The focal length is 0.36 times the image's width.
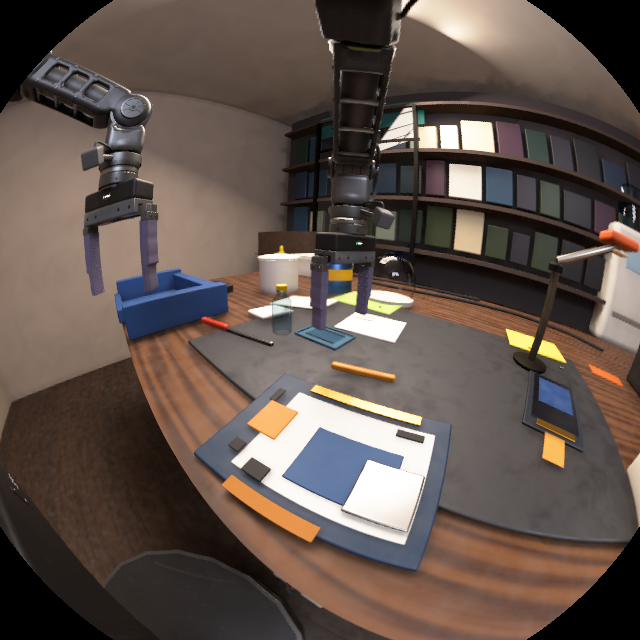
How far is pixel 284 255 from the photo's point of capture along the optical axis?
1000 mm

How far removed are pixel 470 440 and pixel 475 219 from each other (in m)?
1.61

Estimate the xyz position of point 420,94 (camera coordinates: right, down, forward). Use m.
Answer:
(0.854, -1.916, 1.133)

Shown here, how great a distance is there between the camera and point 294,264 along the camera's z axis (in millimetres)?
1005

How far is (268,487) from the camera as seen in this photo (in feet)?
0.67

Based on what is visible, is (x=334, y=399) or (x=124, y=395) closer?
(x=334, y=399)

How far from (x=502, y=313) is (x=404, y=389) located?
3.326 feet

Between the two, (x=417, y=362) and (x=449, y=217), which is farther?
(x=449, y=217)

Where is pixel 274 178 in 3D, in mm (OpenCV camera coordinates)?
(-566, -1761, 2446)

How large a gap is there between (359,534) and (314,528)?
0.149ft

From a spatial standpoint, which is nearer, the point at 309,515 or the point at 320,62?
the point at 309,515

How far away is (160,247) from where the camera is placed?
1696mm

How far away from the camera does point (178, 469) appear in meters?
0.81

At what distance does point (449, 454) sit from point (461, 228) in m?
1.63

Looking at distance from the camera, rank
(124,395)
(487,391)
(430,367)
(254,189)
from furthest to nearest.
(254,189), (124,395), (430,367), (487,391)

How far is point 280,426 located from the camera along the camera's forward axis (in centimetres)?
28.8

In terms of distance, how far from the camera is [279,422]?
294 millimetres

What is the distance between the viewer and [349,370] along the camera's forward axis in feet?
1.44

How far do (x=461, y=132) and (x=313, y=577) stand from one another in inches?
87.78

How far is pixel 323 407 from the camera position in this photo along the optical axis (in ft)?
1.07

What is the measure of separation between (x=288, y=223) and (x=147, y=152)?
5.685 feet

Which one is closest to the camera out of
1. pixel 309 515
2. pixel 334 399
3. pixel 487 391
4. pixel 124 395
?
pixel 309 515

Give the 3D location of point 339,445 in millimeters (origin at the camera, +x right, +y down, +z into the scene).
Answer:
(25, 158, 259)
